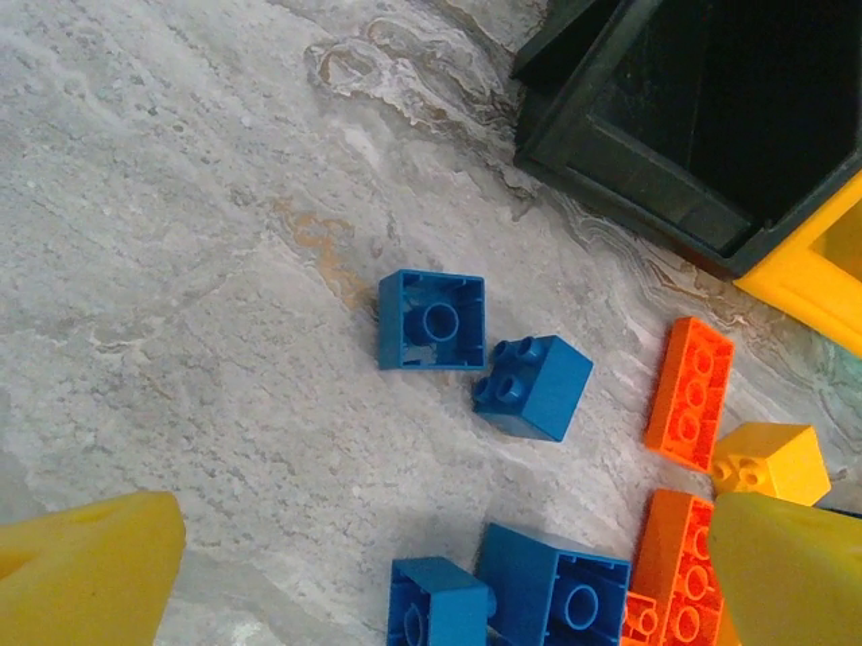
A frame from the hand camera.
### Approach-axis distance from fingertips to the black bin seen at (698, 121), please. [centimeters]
22.3 cm

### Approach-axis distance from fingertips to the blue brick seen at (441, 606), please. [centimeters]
3.3 cm

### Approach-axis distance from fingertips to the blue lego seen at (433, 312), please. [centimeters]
9.3 cm

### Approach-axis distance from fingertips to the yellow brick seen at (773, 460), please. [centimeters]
11.2 cm

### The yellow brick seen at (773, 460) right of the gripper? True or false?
true

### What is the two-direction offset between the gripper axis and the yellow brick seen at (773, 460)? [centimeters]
right by 14.4 cm, down by 8.0 cm

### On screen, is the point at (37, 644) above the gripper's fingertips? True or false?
false

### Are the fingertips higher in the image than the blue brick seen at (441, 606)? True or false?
true

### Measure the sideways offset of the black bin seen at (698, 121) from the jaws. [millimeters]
right by 131 mm

